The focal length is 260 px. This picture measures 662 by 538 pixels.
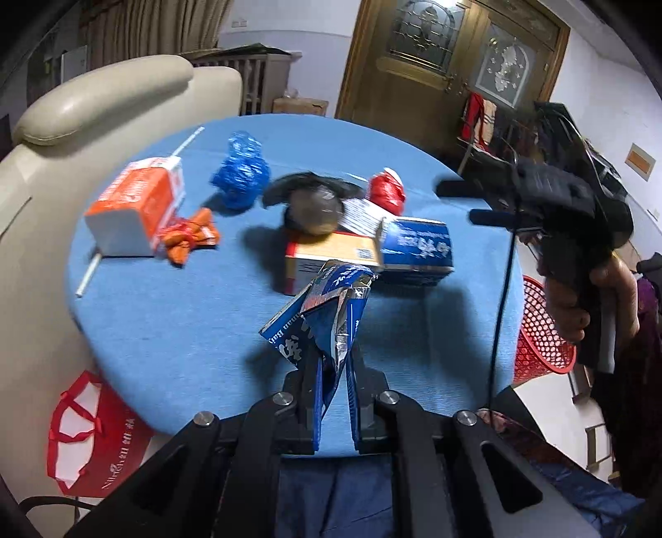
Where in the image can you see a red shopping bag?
(90, 434)

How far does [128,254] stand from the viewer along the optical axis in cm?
22.4

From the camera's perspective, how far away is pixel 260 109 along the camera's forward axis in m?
1.704

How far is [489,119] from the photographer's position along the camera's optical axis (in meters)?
1.792

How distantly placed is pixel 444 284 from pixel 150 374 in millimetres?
330

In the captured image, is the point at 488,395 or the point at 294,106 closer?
the point at 488,395

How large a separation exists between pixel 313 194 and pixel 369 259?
7.6 cm

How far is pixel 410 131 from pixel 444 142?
40.8cm

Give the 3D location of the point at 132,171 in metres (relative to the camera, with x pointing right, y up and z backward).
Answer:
(-0.247, 0.141, -0.221)

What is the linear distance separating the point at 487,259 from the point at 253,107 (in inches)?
85.33

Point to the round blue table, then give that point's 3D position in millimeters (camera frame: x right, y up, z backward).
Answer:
(173,331), at (-139, -42, -193)

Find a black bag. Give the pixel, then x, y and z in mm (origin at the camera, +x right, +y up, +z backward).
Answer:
(313, 204), at (-14, 65, -202)

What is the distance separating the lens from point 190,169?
14.66 inches

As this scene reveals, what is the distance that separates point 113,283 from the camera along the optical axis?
0.671 ft

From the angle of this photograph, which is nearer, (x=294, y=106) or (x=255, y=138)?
(x=255, y=138)

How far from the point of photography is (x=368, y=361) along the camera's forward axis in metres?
0.214

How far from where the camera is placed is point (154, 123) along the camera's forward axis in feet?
1.438

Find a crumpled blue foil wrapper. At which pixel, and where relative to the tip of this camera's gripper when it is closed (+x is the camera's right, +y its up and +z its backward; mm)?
(327, 314), offset (-1, 21, 18)

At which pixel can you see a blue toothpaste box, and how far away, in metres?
[415, 248], 0.238 metres

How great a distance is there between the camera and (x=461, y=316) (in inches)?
10.55

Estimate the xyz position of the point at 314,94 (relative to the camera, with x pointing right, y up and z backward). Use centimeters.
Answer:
(-16.2, 194.1, -208.5)

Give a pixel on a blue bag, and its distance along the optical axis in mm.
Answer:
(241,170), 283 mm

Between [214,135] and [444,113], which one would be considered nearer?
[214,135]
